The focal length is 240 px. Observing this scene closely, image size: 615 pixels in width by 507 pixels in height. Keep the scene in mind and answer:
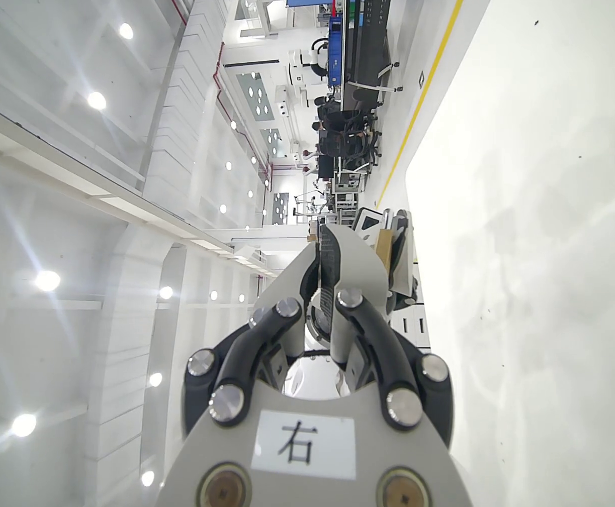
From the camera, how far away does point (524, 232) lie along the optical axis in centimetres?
24.2

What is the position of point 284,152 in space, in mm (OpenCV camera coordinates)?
(-667, -2933, 6799)

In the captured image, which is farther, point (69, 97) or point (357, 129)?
point (357, 129)

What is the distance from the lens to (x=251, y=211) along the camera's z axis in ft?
21.820

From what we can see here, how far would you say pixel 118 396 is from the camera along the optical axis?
3.010m

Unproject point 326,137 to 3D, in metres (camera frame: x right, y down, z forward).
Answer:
(0.368, -2.223, 4.502)

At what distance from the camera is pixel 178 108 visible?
152.72 inches

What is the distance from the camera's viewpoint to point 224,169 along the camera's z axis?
18.288ft

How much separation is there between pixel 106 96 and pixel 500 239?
15.252 feet

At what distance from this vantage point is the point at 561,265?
20.1 cm

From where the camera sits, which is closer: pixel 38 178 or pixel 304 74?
pixel 38 178

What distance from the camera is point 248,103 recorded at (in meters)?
6.267

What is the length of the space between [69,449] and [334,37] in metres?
5.451

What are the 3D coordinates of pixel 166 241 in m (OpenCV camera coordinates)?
(-2.288, -0.199, 3.806)

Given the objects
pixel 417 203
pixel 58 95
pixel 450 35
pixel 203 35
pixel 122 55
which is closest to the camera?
pixel 417 203

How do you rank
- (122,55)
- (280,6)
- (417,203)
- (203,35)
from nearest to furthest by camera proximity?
(417,203) < (122,55) < (203,35) < (280,6)

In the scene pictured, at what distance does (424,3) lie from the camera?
1.967 meters

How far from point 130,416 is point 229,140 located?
18.701 feet

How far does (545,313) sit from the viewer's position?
0.221 m

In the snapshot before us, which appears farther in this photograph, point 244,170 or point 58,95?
point 244,170

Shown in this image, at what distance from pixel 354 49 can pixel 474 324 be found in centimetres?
323.9

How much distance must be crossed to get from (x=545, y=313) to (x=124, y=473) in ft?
15.814

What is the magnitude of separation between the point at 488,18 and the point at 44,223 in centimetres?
375.5
